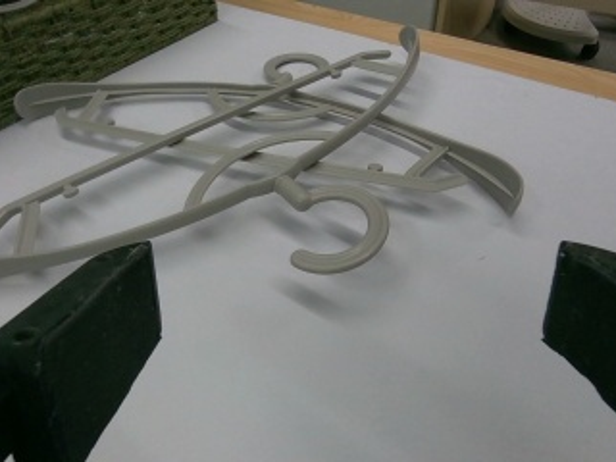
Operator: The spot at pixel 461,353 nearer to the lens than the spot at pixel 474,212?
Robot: yes
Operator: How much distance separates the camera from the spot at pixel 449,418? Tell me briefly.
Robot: Around 18.7 cm.
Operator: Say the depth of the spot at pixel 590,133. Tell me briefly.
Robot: Estimated at 31.6 cm.
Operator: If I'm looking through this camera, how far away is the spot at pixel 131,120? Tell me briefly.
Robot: About 37.0 cm from the camera.
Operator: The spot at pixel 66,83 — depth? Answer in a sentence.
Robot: The spot at pixel 66,83 sits about 37.6 cm away.
